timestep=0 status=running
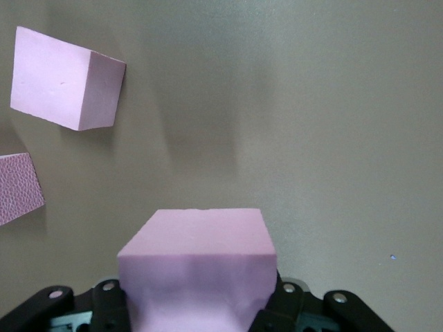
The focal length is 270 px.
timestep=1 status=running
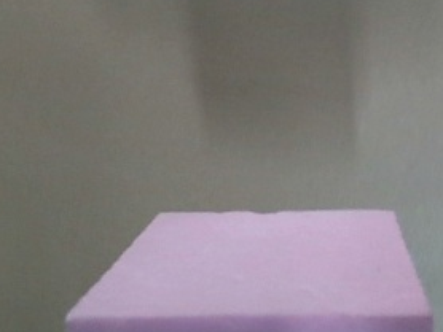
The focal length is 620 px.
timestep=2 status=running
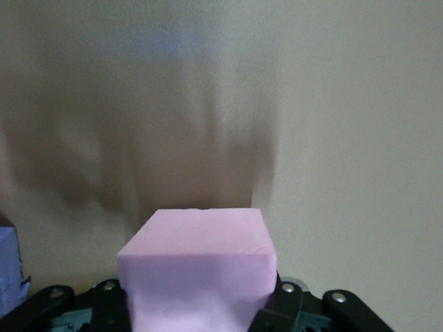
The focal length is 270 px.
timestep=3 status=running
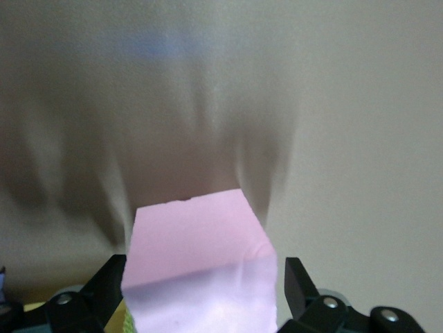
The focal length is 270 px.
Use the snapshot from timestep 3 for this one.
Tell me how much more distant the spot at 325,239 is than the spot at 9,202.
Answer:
0.054 m farther.
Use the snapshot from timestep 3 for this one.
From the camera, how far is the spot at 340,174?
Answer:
Depth: 0.172 m.
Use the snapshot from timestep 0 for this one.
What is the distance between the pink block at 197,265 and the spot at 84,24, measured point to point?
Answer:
approx 0.256 m
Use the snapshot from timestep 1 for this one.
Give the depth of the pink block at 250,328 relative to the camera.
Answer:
It's 0.113 m away.
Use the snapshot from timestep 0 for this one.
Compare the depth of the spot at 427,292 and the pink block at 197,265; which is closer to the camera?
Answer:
The pink block at 197,265 is the nearer one.
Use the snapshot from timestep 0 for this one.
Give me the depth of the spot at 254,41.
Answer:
About 0.241 m.
